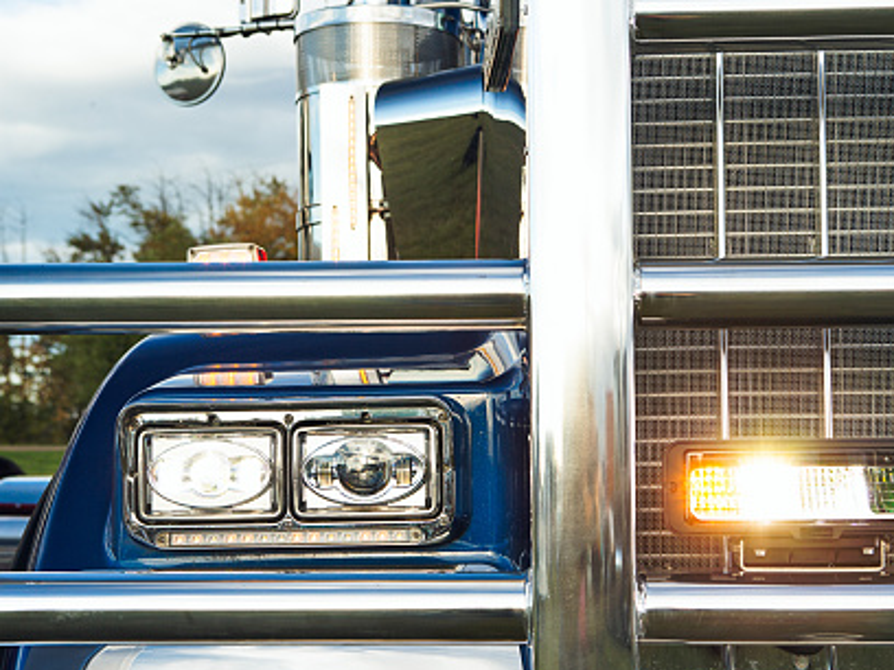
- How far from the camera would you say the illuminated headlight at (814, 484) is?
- Close to 75.0 in.
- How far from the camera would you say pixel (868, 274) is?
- Close to 66.5 in.
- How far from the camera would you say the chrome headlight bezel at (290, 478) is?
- Close to 80.8 in.
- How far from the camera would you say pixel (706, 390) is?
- Close to 82.8 in.
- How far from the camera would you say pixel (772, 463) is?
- Close to 74.8 in.
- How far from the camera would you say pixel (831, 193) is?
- Close to 82.4 in.
